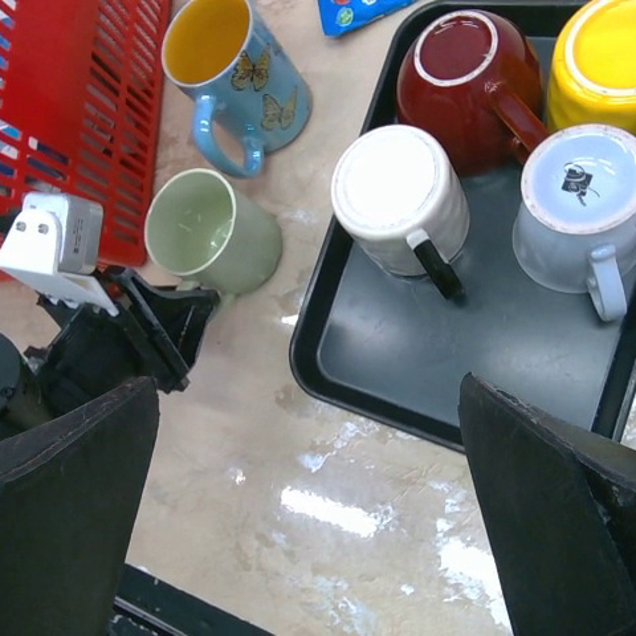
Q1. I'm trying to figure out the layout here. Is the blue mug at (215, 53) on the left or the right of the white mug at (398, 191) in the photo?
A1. left

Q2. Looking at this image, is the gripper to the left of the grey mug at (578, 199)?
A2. yes

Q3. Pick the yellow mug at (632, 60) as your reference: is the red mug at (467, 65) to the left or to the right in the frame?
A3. left

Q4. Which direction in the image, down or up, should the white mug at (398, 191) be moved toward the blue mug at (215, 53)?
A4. up

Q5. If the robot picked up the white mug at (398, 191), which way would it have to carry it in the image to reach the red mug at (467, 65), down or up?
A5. up

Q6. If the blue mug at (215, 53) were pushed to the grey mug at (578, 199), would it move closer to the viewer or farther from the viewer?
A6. closer

